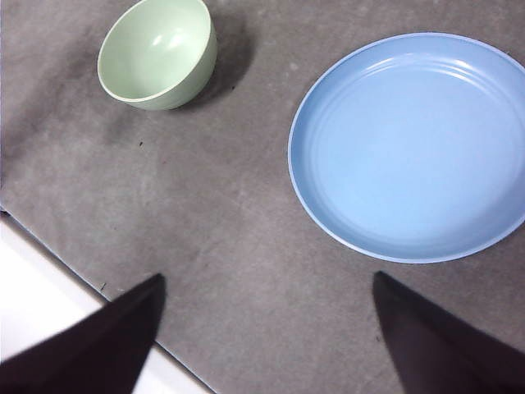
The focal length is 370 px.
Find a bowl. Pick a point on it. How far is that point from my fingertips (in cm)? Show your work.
Where the fingertips would meet: at (272, 284), depth ≈ 12.3 cm
Bowl: at (157, 53), depth ≈ 44.0 cm
Ahead = object depth - fingertip depth = 44.0 - 12.3 = 31.7 cm
Right of the fingertips ≈ -13.3 cm
Down from the fingertips ≈ -19.8 cm
Distance = √(ahead² + right² + down²) = √(31.7² + (-13.3)² + (-19.8)²) = 39.7 cm
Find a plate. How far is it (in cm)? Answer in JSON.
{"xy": [414, 144], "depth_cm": 31.4}
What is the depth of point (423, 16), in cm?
35.6
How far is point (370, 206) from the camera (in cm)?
31.1
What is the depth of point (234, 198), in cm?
35.8
